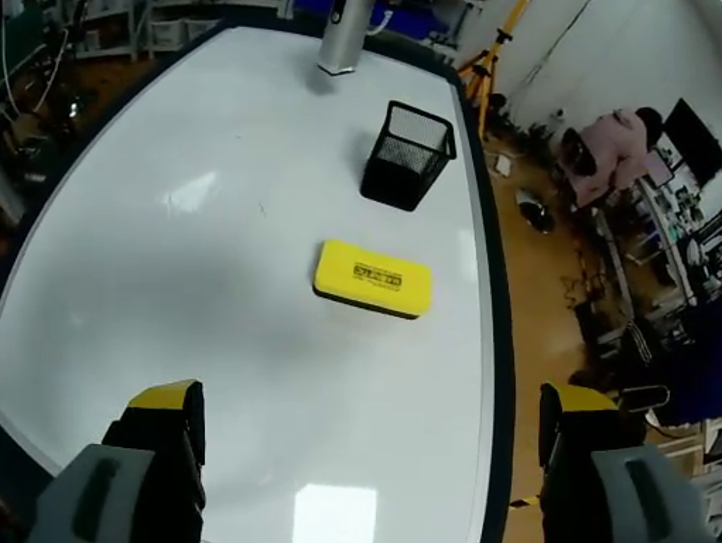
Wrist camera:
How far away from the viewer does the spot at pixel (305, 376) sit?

roughly 24.0 cm

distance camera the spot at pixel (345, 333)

roughly 26.7 cm

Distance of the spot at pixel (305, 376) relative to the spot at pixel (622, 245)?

roughly 315.9 cm

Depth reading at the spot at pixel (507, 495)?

roughly 22.6 cm

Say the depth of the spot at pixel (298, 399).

roughly 23.0 cm

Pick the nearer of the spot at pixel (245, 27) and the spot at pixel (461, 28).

the spot at pixel (245, 27)

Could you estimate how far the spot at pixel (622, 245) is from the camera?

roughly 205.1 cm

